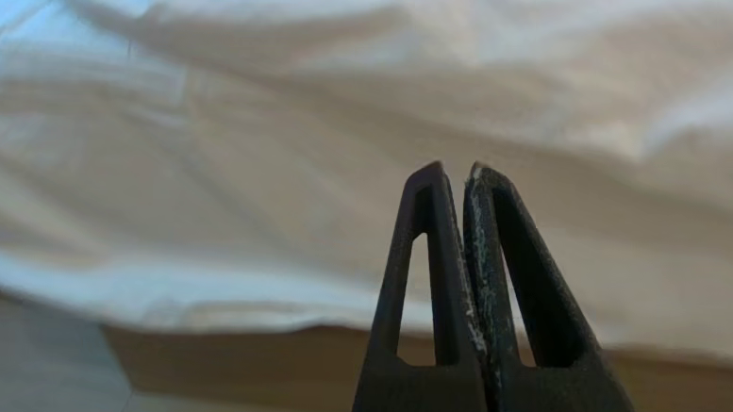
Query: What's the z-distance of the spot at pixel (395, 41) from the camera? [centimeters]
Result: 36.7cm.
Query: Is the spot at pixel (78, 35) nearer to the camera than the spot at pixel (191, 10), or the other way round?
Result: The spot at pixel (191, 10).
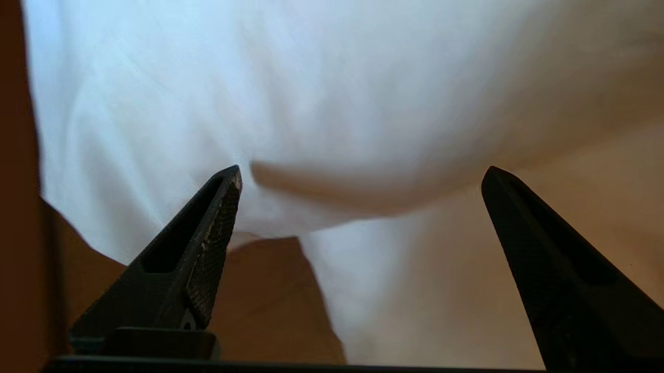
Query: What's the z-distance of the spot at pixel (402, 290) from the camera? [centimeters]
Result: 17.4cm.
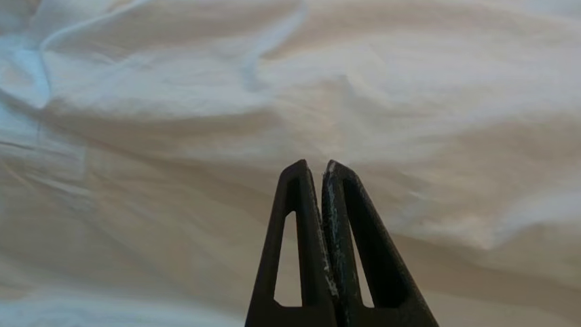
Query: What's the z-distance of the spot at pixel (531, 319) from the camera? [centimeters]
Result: 36.5cm.
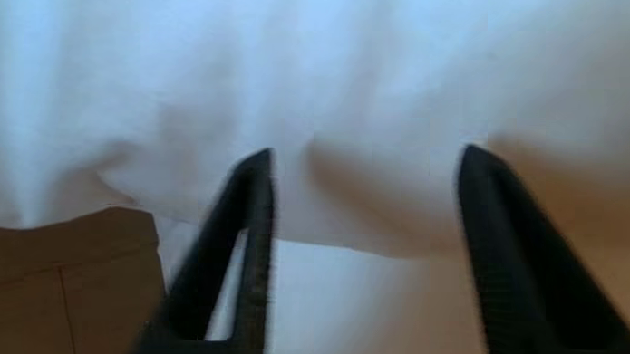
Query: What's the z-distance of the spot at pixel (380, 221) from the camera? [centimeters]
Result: 16.5cm.
